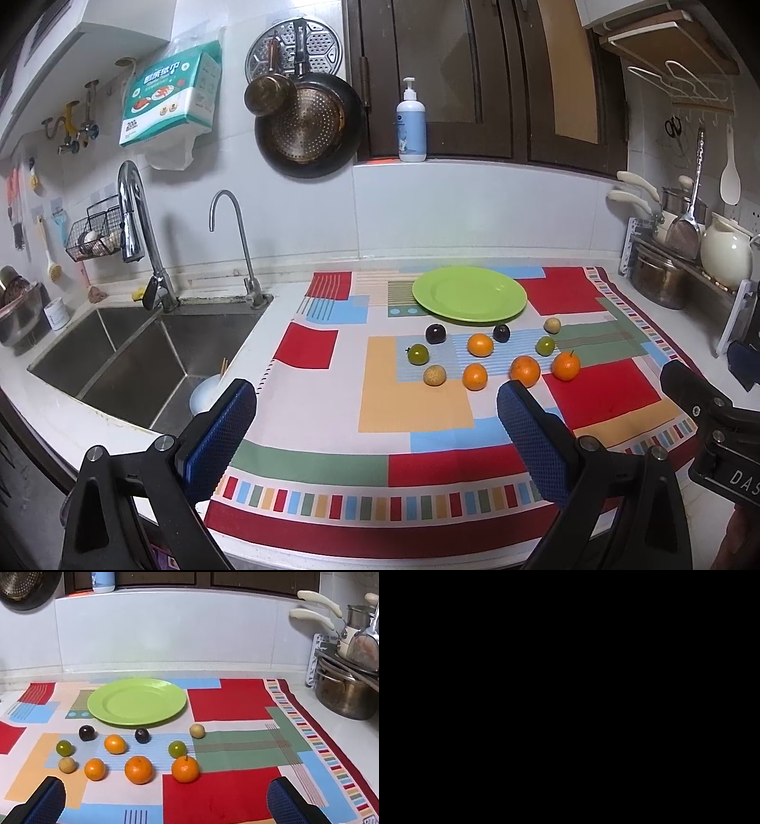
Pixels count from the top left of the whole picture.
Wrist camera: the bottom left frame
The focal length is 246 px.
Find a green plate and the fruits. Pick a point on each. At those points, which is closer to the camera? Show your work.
Green plate: at (137, 701), depth ≈ 55.5 cm
Fruits: at (138, 770), depth ≈ 32.6 cm
Compare the depths: 32.6 < 55.5
Closer: fruits
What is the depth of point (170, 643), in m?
0.61
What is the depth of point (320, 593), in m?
0.59
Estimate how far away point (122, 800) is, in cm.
31.0
